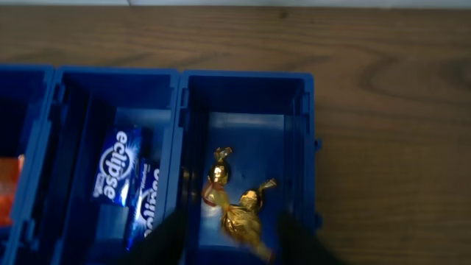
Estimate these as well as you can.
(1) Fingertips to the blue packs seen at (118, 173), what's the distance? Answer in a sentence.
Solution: The gap from the gripper tips to the blue packs seen at (118, 173) is around 163 mm.
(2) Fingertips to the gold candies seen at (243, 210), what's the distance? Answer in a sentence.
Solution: The gap from the gripper tips to the gold candies seen at (243, 210) is around 135 mm.
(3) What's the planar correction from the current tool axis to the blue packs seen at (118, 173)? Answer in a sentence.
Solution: In the gripper frame, pointing the fingers straight at the blue packs seen at (118, 173) calls for a shift of 110 mm to the left and 63 mm down.
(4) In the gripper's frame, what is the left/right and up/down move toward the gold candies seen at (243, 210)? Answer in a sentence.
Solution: The sideways and vertical offset from the gripper's axis to the gold candies seen at (243, 210) is 7 mm to the right and 97 mm down.
